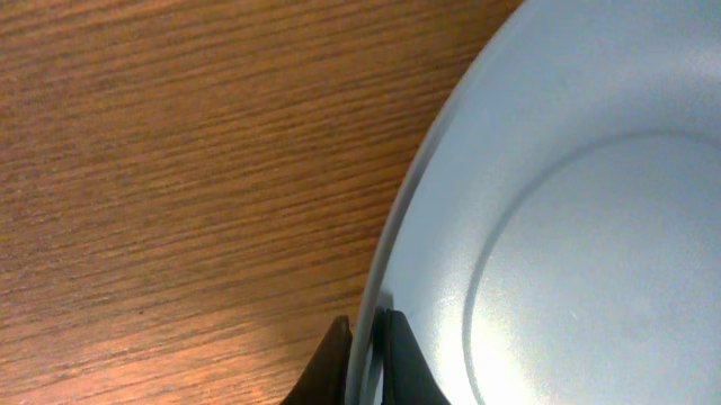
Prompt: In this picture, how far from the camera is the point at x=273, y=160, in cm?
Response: Roughly 10.1 cm from the viewpoint.

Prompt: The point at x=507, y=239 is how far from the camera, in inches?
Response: The depth is 4.1 in.

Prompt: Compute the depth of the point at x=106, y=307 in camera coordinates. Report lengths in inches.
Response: I'd estimate 4.0 in.

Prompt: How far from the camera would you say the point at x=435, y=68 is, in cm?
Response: That's 10.2 cm.

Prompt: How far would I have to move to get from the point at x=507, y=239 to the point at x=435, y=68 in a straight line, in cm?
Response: Estimated: 5.3 cm.

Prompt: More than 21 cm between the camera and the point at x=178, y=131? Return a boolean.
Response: False

